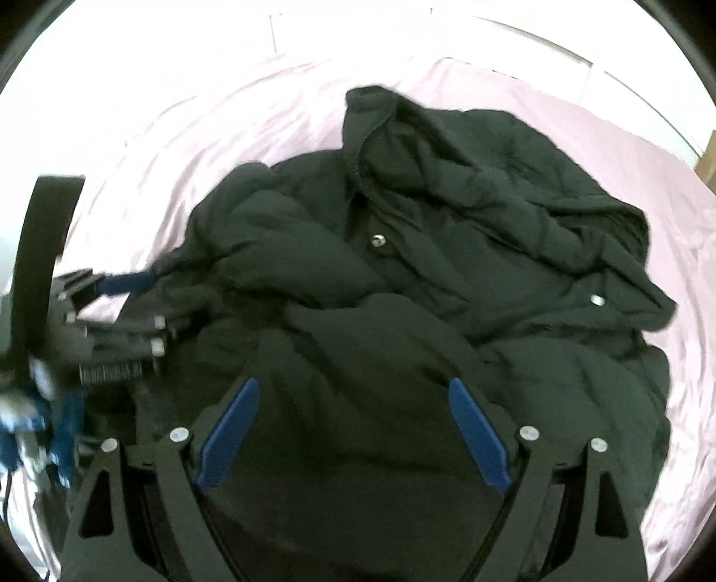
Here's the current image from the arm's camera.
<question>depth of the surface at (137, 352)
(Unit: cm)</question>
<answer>11.9</answer>
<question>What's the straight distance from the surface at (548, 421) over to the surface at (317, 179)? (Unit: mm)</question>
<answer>264</answer>
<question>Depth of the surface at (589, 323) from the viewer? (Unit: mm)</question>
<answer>172</answer>
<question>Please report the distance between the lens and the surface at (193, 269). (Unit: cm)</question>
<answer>20.7</answer>
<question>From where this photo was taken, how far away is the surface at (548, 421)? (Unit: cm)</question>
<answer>11.6</answer>
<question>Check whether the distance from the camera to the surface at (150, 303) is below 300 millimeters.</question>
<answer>Yes</answer>
